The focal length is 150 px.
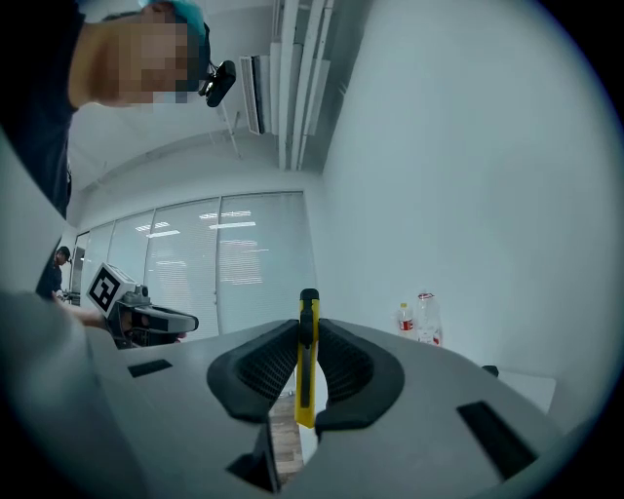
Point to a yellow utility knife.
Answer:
(307,362)

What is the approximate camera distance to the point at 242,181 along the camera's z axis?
6.129 ft

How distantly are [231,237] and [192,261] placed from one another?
0.580 m

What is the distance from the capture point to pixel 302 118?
127.6 centimetres

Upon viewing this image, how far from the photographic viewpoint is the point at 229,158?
1939 millimetres

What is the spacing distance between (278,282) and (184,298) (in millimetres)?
1181

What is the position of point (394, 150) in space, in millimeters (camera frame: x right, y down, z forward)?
(426, -502, 624)

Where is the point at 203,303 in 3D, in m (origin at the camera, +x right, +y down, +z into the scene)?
(-1.241, 0.642, 1.399)

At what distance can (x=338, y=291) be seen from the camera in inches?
62.69

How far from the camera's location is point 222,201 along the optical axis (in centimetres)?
176.7

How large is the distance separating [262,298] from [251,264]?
15.94 inches

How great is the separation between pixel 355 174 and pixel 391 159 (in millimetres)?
439

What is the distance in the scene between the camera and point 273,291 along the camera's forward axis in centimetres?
154.4

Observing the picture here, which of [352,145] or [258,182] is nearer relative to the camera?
[352,145]

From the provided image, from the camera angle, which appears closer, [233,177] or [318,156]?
[233,177]

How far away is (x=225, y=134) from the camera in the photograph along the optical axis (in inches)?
73.89

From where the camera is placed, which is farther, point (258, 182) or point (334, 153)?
point (258, 182)

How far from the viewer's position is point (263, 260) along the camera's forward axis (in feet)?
5.341
